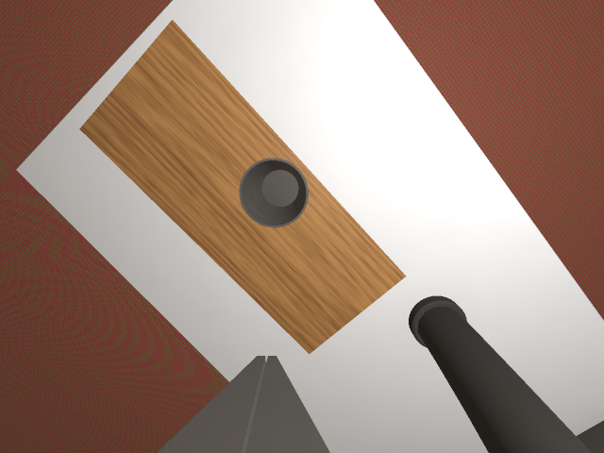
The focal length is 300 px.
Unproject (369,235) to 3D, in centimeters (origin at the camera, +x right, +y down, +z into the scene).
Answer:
(11.0, 1.5, 48.4)

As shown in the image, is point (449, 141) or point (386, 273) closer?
point (449, 141)

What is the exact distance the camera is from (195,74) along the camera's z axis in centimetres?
44.0

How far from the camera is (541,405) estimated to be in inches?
11.05

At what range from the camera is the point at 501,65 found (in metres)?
1.00

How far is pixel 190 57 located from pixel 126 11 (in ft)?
2.82

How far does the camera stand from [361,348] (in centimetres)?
52.7

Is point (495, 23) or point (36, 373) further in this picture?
point (36, 373)

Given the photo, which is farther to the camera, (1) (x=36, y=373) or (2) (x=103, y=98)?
(1) (x=36, y=373)

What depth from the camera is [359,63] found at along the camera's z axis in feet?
1.42

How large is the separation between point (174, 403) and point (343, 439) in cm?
107.3

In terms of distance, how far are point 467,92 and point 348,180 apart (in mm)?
843

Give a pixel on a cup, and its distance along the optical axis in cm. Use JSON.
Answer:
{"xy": [274, 192], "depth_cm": 46.9}

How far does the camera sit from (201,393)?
4.302 feet

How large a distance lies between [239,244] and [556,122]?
1.20 meters

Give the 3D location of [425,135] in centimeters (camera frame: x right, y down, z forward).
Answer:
(18.6, -13.8, 44.9)

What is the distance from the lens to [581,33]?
975mm

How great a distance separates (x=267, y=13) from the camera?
0.42m
